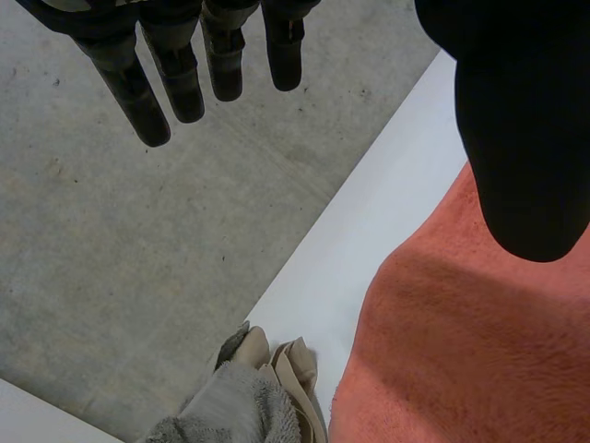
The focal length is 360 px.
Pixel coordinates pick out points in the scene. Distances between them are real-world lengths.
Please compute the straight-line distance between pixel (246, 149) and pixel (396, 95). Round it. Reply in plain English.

From pixel (246, 149) to pixel (396, 95) it is 33 centimeters.

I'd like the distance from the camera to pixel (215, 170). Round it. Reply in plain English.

Pixel (215, 170) lies at roughly 65 centimeters from the camera.

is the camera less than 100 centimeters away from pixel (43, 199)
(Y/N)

Y

